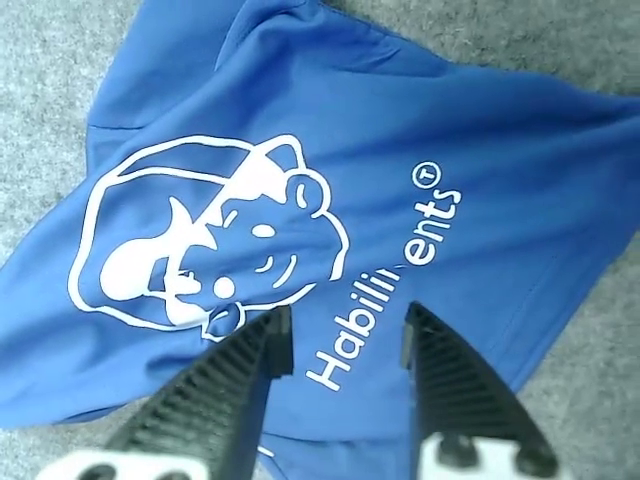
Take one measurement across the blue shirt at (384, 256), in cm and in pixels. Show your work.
Physical size ≈ 24.8 cm
Opposite edges: (67, 196), (585, 294)
Size in pixels = sqrt((585 - 67)^2 + (294 - 196)^2) = 527 px
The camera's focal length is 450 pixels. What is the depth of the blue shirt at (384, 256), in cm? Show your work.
Depth = focal length * physical size / size in pixels = 450 * 24.8 / 527 = 21.2 cm
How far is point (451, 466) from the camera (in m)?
0.072
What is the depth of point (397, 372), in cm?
23.5
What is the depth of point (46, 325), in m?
0.219
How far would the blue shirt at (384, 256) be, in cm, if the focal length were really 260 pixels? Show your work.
Depth = focal length * physical size / size in pixels = 260 * 24.8 / 527 = 12.2 cm
